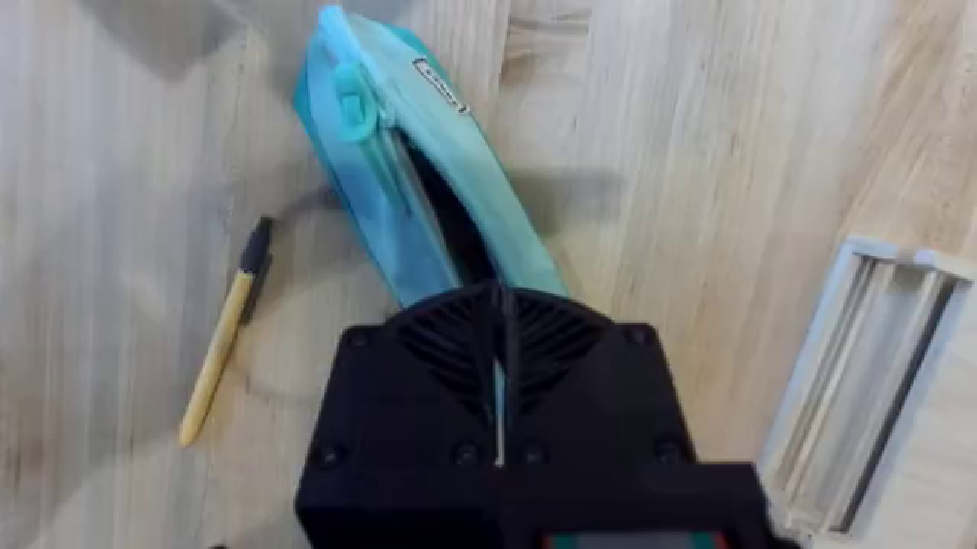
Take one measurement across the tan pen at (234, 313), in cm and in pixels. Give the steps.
Physical span ≈ 14.7 cm
Edge pixels: (186, 446), (269, 218)
Apparent span = √((269 - 186)² + (446 - 218)²) = 243 px
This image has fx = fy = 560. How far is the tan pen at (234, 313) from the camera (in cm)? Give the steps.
Depth = focal length · physical span / apparent span = 560 · 14.7 / 243 = 33.9 cm
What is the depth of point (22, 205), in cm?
30.7
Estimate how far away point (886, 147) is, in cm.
35.7
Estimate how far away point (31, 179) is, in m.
0.305
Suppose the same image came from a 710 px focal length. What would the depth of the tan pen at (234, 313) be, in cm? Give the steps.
Depth = focal length · physical span / apparent span = 710 · 14.7 / 243 = 43.0 cm
